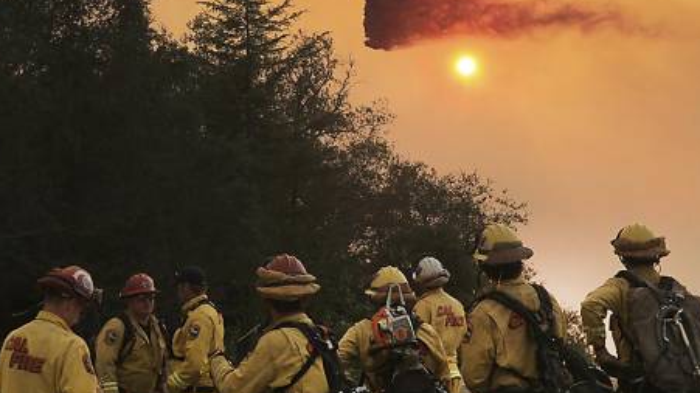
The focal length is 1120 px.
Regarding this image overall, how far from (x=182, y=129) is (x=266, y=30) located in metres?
15.0

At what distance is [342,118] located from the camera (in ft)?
177

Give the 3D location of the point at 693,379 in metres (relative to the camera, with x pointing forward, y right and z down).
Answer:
(8.17, 2.53, 1.35)

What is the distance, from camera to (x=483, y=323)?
27.5 ft

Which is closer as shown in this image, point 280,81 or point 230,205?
point 230,205

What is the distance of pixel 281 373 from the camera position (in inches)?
286

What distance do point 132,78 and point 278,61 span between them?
52.8 feet

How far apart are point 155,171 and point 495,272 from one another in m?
31.0

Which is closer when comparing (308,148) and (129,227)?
(129,227)

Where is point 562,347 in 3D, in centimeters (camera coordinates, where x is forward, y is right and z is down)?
(835, 159, 113)

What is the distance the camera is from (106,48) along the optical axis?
128 feet

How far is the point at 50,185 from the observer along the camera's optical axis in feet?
121

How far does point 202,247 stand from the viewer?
4017cm

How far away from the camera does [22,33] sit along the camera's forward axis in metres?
35.2

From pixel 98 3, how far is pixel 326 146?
16.2 m

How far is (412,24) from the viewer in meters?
49.3

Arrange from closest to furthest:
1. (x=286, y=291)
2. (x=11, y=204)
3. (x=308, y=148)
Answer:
(x=286, y=291)
(x=11, y=204)
(x=308, y=148)

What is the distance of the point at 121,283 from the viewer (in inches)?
1536

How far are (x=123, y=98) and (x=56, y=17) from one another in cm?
378

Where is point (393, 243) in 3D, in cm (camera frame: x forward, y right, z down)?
(5745, 223, 238)

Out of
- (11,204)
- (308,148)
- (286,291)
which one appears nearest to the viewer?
(286,291)

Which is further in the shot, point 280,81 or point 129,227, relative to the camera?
point 280,81

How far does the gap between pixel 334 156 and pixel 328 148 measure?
51 cm
